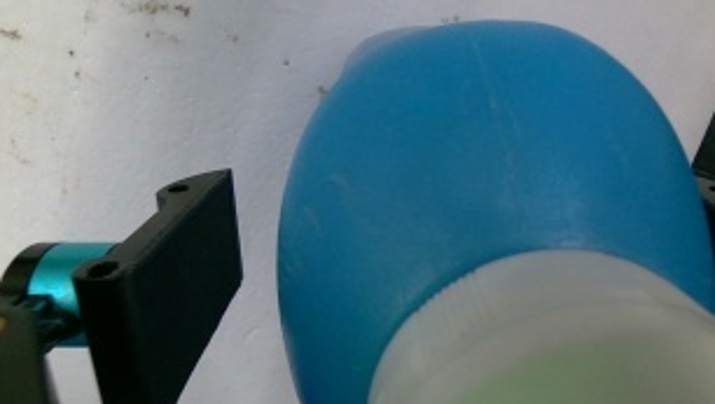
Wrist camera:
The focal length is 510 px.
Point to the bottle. (484, 176)
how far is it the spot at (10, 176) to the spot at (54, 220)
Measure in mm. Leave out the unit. 25
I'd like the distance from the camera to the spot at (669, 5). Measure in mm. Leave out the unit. 195
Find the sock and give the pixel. No sock visible.
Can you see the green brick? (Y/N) N.
